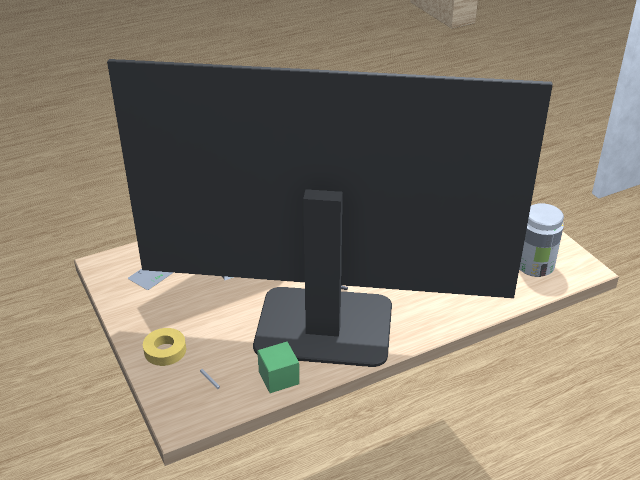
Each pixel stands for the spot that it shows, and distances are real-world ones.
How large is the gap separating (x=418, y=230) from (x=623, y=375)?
151.6cm

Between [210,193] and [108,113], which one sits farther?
[108,113]

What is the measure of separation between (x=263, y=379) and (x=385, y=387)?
1.217m

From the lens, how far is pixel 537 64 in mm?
4179

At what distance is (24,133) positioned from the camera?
3661 millimetres

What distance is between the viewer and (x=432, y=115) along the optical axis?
1.156 meters

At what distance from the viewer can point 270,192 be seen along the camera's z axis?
1.267 m

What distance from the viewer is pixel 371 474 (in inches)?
88.32

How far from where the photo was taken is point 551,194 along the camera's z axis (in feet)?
10.762

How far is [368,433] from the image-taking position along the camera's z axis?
92.61 inches

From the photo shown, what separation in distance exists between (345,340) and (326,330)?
3.5 centimetres

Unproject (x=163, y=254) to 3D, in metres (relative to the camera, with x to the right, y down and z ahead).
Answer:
(-0.252, 0.023, 1.366)

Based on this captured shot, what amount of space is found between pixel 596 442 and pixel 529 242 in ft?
3.534

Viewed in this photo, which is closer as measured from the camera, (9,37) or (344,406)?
(344,406)

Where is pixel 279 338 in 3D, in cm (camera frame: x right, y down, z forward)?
(-6.6, 16.1, 139.0)

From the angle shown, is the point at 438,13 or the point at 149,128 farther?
the point at 438,13

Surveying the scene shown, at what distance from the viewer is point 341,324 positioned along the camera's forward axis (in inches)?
55.74

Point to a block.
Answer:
(278, 367)
